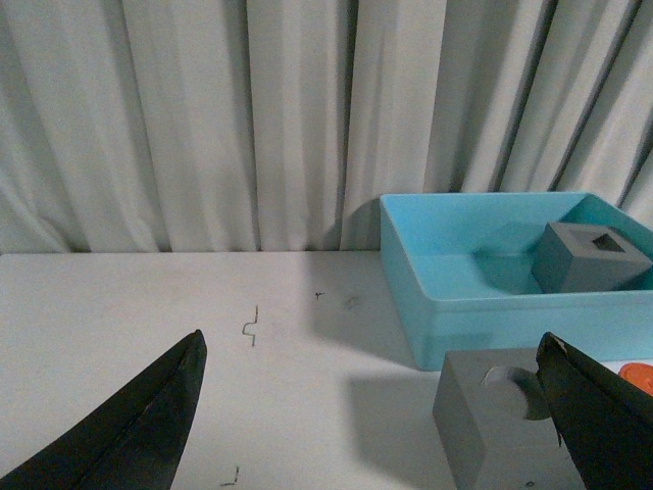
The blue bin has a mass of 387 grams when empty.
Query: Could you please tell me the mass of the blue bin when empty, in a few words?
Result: 387 grams
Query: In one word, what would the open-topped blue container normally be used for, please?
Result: Storage
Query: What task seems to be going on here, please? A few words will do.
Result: Putting grey blocks into a bin
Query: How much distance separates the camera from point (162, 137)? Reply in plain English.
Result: Point (162, 137) is at a depth of 51.2 cm.
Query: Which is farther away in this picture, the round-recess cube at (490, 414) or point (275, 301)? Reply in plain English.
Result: Of the round-recess cube at (490, 414) and point (275, 301), the one farther from the camera is point (275, 301).
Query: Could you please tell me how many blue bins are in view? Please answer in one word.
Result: One
